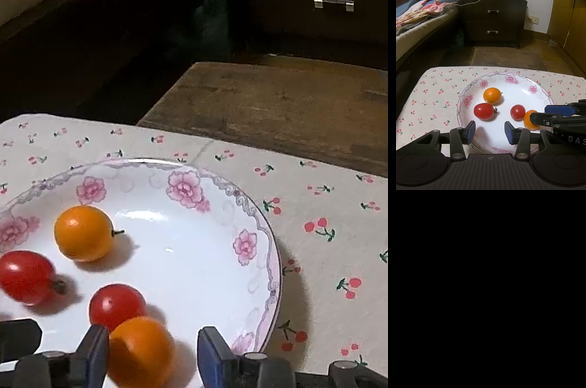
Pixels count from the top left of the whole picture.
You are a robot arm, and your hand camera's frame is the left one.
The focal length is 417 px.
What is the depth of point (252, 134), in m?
0.334
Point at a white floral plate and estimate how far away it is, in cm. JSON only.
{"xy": [252, 242], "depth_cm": 20.6}
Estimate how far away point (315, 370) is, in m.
0.181
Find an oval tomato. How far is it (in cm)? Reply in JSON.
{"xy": [26, 276], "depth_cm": 22.2}
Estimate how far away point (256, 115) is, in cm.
35.1
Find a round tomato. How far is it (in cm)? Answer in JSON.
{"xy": [116, 305], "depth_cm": 19.5}
